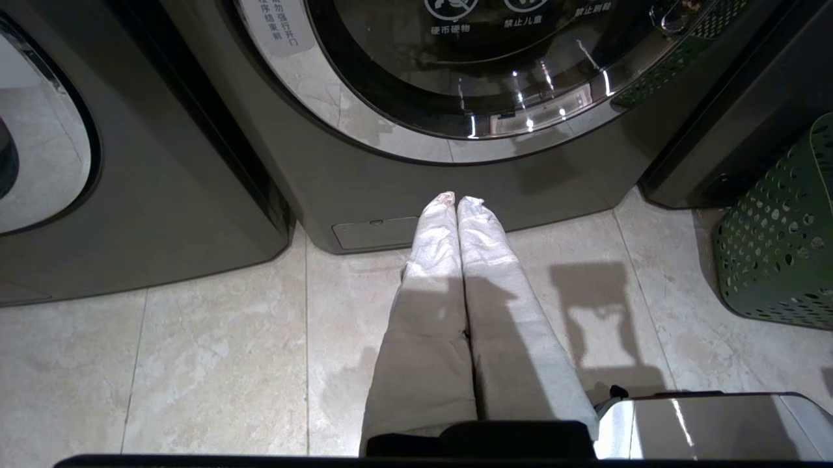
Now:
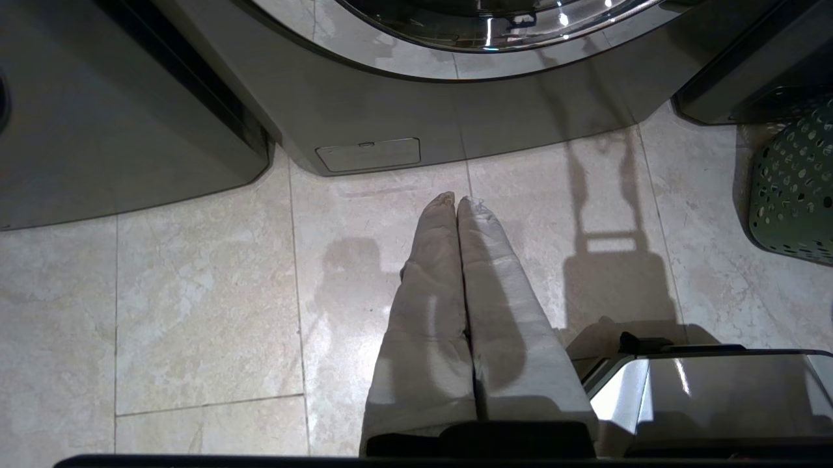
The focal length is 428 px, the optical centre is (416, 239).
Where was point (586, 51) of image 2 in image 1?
[554, 139]
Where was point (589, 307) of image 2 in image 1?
[583, 373]
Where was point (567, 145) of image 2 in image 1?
[552, 227]
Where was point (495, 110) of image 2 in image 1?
[485, 191]
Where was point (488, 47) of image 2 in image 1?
[473, 136]
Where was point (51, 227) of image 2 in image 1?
[86, 299]
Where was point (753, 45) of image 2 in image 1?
[692, 140]
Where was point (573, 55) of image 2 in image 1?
[543, 143]
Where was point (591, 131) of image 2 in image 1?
[572, 214]
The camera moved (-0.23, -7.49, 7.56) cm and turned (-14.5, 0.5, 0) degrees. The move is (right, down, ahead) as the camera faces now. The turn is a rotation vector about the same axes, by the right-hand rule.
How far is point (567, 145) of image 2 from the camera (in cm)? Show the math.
Match in image 1: (552, 227)
Lens distortion: small
With the camera's turn undone = (552, 227) rotated by (14.5, -0.5, 0) degrees = (553, 116)
Parallax in y = 116 - 145 = -29 px
Pixels from centre = 116 - 239 = -123 px
Depth = (focal length * move down - pixels from centre * move ahead) / parallax = (428 * (-7.49) - (-123) * 7.56) / (-29) = (-3205.72 - (-929.88)) / (-29) = -2275.84 / (-29) = 78.5 cm
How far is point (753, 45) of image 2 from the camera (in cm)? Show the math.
Match in image 1: (692, 140)
Lens distortion: small
With the camera's turn undone = (692, 140) rotated by (14.5, -0.5, 0) degrees = (713, 17)
Parallax in x = 713 - 753 = -40 px
Pixels from centre = 713 - 416 = 297 px
Depth = (focal length * move right - pixels from centre * move ahead) / parallax = (428 * (-0.23) - 297 * 7.56) / (-40) = (-98.44 - 2245.32) / (-40) = -2343.76 / (-40) = 58.6 cm
